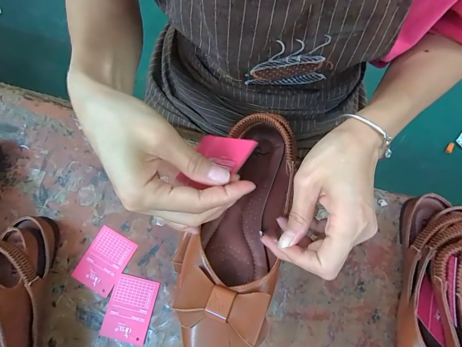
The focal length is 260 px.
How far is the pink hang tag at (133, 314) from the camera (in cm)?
33.1
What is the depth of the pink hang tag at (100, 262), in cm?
34.5
